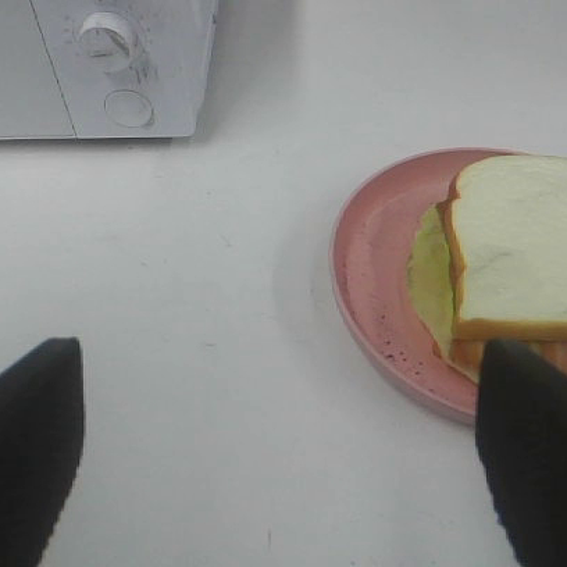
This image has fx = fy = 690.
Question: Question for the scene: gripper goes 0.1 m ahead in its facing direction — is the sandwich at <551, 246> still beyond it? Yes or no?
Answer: Yes.

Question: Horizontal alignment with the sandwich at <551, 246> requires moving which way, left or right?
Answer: Right.

